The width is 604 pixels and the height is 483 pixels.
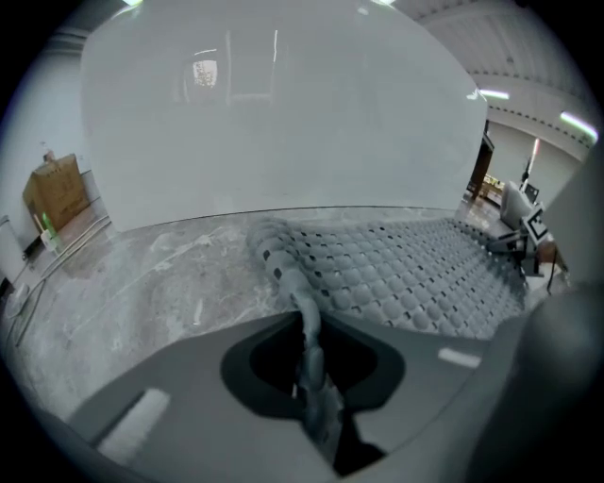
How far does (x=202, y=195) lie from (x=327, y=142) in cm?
28.9

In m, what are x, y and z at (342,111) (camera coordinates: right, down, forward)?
(0.072, -0.257, 0.221)

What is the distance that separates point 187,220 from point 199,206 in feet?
0.172

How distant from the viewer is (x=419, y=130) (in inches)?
10.25

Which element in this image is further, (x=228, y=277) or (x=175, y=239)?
(x=175, y=239)

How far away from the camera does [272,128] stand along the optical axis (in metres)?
0.221

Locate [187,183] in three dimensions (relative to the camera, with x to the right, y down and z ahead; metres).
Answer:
(-0.250, -0.122, 0.238)

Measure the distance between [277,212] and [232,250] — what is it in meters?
0.139

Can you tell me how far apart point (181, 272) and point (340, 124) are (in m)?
0.390

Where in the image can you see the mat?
(406, 274)

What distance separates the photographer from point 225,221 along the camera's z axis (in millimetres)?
283

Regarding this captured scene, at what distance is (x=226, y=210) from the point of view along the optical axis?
0.973ft

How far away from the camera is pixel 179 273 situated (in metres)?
0.173

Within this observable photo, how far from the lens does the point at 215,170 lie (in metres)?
0.241

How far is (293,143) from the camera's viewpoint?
0.245 meters

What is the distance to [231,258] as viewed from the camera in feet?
0.673

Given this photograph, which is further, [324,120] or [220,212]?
[220,212]

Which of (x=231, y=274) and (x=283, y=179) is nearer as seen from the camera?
(x=231, y=274)
